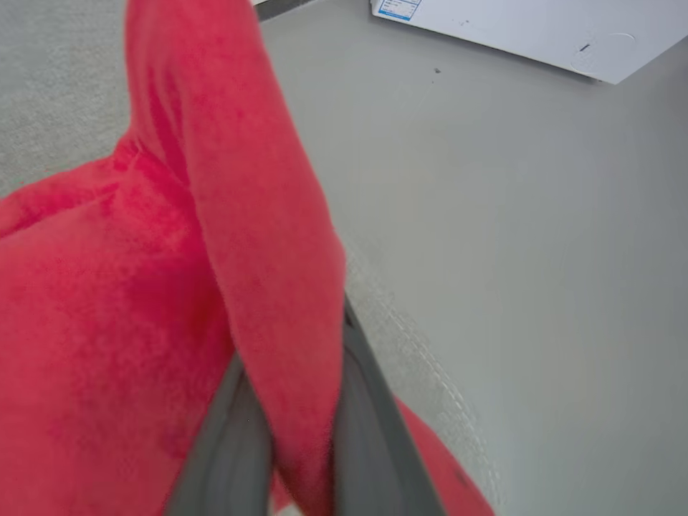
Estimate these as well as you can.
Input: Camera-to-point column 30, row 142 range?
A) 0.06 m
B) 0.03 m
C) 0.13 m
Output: C
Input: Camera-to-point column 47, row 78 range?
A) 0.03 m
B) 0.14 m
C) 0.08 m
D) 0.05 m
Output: B
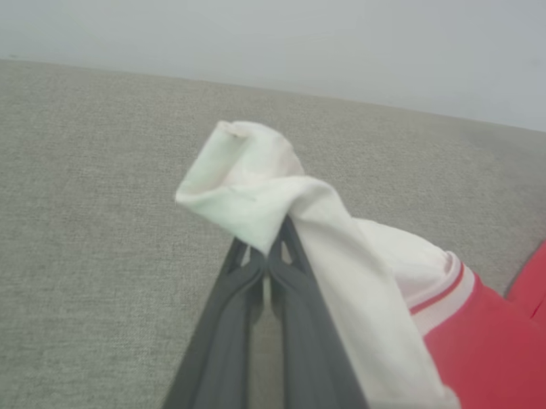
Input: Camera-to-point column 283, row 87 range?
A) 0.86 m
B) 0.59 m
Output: B
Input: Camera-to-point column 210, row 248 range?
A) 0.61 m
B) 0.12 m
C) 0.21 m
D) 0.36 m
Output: C
